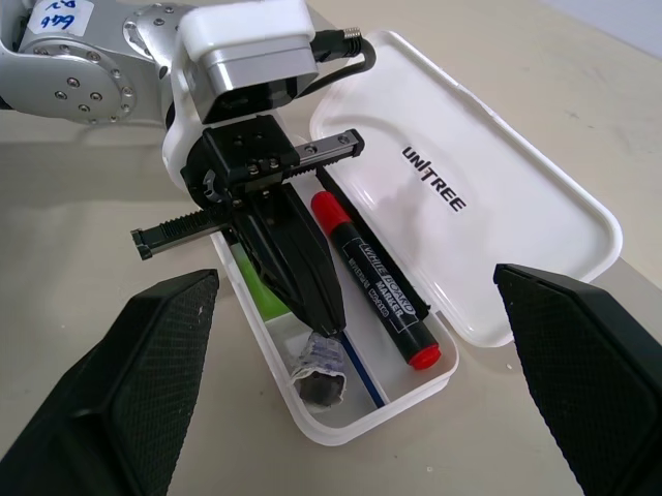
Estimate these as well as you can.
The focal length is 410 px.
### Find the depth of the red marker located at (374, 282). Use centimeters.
22.2 centimeters

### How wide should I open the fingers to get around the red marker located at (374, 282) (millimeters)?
16 millimeters

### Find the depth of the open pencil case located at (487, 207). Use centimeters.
20.9 centimeters

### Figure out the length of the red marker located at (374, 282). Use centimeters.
12.4 centimeters

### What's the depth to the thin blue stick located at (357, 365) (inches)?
8.0 inches

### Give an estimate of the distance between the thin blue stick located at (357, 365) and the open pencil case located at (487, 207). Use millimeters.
104 millimeters

